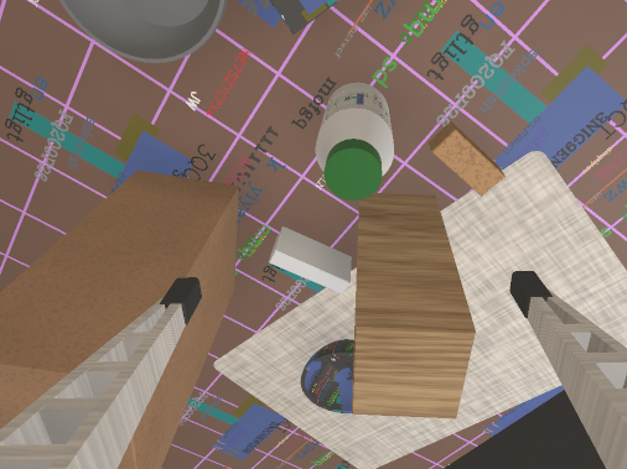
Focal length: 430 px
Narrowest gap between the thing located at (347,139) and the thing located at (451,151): 0.034 metres
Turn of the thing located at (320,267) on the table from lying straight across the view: 25 deg
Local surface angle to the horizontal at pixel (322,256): 90 deg
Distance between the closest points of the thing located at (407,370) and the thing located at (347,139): 0.041 metres
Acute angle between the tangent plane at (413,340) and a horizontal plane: 0 deg
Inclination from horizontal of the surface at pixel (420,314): 90 deg
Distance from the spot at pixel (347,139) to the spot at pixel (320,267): 0.142 metres
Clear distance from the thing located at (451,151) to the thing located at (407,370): 0.027 metres
